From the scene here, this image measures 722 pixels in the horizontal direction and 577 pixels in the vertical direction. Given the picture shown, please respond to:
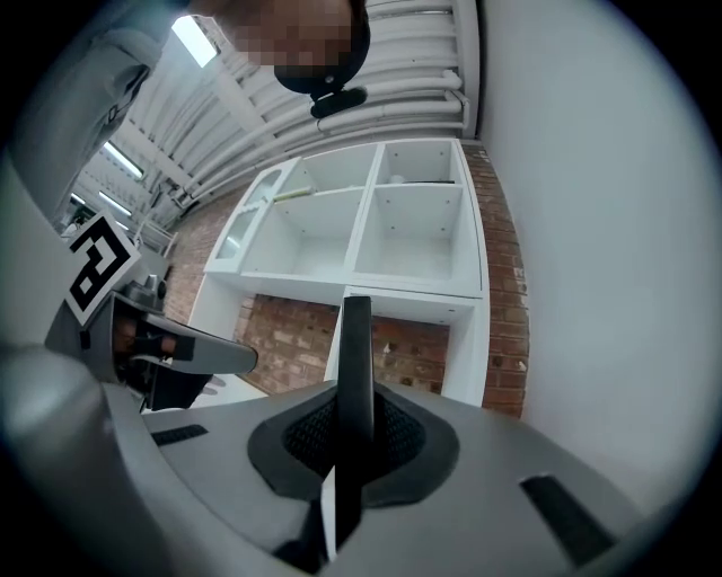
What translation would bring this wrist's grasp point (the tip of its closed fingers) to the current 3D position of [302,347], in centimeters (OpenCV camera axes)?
(-24.9, 19.1, 58.8)

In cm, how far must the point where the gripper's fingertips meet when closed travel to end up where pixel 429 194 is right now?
52.3

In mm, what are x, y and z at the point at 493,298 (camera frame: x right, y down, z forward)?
(512, 26, 566)

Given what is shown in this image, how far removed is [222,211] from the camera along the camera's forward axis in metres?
1.490

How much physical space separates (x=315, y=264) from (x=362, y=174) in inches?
19.67

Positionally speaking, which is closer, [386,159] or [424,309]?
[424,309]

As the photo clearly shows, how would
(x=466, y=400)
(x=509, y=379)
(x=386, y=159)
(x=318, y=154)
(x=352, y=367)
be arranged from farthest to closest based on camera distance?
1. (x=318, y=154)
2. (x=386, y=159)
3. (x=509, y=379)
4. (x=466, y=400)
5. (x=352, y=367)

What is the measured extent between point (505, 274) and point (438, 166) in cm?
54.0

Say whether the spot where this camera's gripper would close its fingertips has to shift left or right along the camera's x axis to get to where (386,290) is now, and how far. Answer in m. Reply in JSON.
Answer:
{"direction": "right", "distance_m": 0.058}

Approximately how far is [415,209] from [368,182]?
0.176 meters

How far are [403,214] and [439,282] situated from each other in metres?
0.334

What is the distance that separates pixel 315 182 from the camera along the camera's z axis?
819mm

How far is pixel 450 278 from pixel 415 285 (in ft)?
0.957

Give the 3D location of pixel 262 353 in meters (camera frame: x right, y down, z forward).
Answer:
(-0.490, 0.305, 0.741)

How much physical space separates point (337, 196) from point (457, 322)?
0.537 m

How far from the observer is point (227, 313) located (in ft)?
2.334

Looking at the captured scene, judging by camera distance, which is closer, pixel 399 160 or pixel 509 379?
pixel 509 379

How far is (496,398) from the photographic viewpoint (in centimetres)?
44.4

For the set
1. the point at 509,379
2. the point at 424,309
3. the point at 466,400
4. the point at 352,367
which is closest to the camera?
the point at 352,367

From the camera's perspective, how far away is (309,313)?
0.742 meters

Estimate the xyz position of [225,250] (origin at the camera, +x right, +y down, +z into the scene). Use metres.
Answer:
(-0.572, -0.171, 0.589)

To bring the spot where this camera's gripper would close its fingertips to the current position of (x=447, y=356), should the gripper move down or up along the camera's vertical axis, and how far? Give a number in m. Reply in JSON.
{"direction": "down", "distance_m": 0.141}

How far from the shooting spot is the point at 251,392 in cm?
59.7

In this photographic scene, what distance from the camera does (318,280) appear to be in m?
0.401

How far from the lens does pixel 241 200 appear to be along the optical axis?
2.324 ft

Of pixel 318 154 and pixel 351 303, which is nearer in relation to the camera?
pixel 351 303

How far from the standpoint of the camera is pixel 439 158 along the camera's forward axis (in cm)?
56.4
